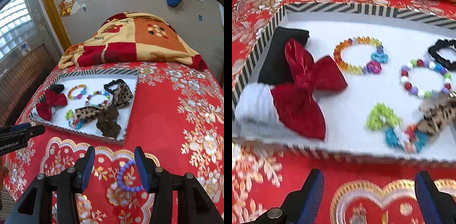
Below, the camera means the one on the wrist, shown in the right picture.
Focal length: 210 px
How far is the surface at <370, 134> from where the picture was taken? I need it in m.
Around 0.216 m.
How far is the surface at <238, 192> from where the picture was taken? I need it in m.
Around 0.191 m.
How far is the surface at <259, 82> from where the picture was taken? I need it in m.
Around 0.212 m.
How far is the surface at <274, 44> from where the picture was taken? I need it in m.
Around 0.228 m.
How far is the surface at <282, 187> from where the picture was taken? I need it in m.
Around 0.194 m.
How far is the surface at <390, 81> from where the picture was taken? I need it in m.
Around 0.249 m.
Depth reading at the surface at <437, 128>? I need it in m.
Around 0.177 m.
